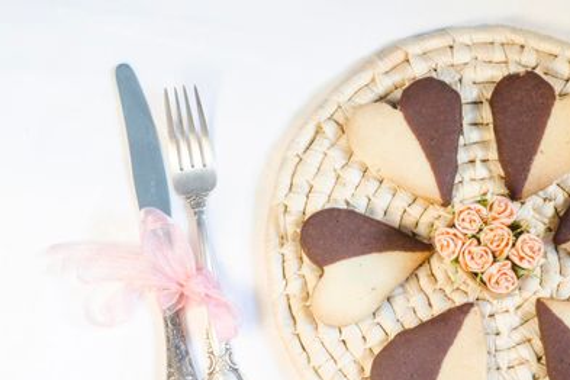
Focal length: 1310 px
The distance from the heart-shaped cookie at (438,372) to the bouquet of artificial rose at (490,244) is 0.086 metres.
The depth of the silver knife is 0.809 metres.
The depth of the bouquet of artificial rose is 0.790 metres.
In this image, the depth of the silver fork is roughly 0.815 metres.
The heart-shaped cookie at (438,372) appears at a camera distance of 0.806 metres.
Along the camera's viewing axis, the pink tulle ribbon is 0.793 metres out.
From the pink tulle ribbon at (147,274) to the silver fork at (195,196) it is 0.059 metres.
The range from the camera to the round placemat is 0.824 metres.
